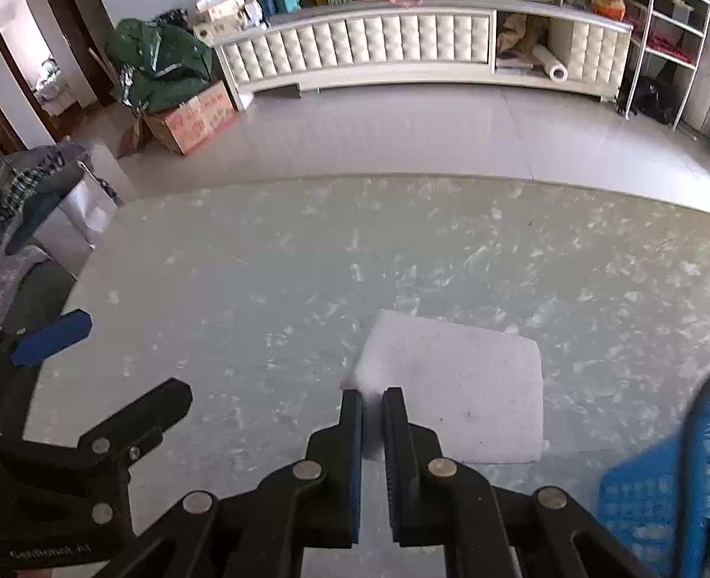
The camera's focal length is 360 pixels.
Query: How far from the camera would you say the spot at (x=369, y=59) is?
Result: 114.0 cm
Query: Relative to the camera, is the spot at (x=306, y=139) farther off than the spot at (x=639, y=415)? True or false?
Result: true
Query: Find the distance between the spot at (x=231, y=366) and the camera.
Result: 25.4 cm
Query: Using depth, how far is the spot at (x=215, y=54) from the spot at (x=448, y=431)?
Result: 152.0 cm
Query: How far away does the spot at (x=448, y=431) sit from the point where this was shot?
Result: 11.2 cm
Query: Which sits closer to the camera, the spot at (x=247, y=204) or the spot at (x=215, y=54), in this frame?
Result: the spot at (x=247, y=204)
Query: How far is the spot at (x=247, y=204) located from the spot at (x=231, y=366)?
Result: 17.9 cm
